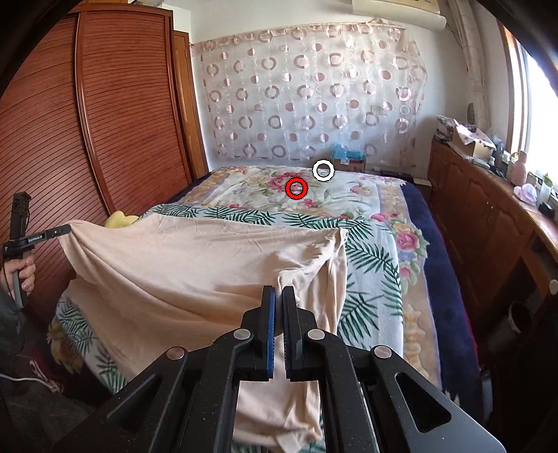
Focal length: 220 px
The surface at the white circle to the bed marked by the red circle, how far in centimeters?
Roughly 33 cm.
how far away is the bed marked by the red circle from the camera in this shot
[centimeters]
Roughly 125 cm.
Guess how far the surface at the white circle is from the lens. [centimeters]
Roughly 144 cm.
